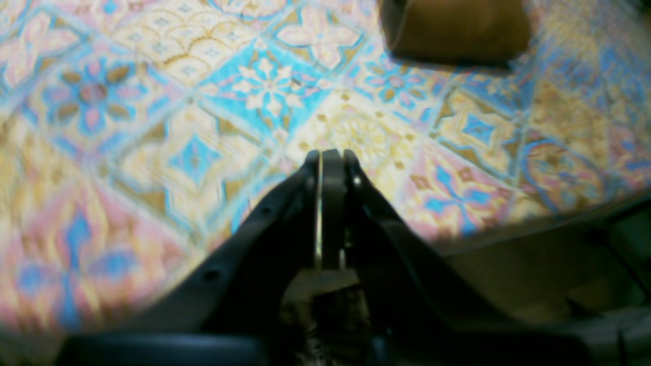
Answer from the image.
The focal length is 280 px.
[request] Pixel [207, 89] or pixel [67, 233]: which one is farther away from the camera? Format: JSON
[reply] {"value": "pixel [207, 89]"}
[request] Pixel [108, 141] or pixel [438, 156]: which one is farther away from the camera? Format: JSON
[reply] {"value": "pixel [438, 156]"}
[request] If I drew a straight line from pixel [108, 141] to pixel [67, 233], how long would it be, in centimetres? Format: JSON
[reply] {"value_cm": 6.5}
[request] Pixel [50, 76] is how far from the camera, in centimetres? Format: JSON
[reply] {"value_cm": 19.9}
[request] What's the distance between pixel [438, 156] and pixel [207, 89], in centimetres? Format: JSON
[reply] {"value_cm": 19.9}
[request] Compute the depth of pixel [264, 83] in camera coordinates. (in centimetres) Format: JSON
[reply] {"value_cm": 23.6}
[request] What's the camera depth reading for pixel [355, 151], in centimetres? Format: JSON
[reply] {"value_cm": 22.2}
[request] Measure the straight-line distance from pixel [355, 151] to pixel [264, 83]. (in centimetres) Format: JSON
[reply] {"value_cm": 9.8}
